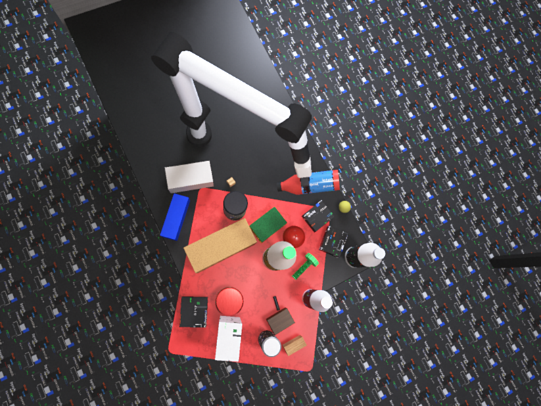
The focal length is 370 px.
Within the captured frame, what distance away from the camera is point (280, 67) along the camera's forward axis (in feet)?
6.958

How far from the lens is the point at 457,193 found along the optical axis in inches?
82.50

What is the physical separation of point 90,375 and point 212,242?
1.121 metres

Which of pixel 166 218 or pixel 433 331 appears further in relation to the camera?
pixel 433 331

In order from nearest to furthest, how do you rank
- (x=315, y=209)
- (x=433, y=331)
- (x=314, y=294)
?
(x=314, y=294), (x=315, y=209), (x=433, y=331)

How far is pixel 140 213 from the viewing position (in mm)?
1870

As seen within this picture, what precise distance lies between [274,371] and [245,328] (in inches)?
31.41

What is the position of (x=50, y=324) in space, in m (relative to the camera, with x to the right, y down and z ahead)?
(-1.021, 0.563, 1.723)

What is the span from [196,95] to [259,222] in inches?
16.80

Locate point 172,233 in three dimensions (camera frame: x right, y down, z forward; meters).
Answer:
(-0.296, 0.092, 1.116)

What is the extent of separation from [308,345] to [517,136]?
75.49 inches

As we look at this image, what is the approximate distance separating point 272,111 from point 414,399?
171.3cm

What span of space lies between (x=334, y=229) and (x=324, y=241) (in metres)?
0.053

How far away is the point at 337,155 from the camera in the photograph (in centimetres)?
205.6

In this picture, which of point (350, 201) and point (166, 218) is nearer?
point (166, 218)

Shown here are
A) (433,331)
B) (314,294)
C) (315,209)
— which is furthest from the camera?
(433,331)

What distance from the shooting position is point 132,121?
4.005 ft

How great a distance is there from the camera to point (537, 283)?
2.045m

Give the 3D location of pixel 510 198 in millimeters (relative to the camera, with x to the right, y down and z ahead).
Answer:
(1378, -25, 2128)

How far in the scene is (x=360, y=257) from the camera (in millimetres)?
1075

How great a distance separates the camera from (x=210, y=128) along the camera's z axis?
47.82 inches

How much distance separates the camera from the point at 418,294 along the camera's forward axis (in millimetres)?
1955
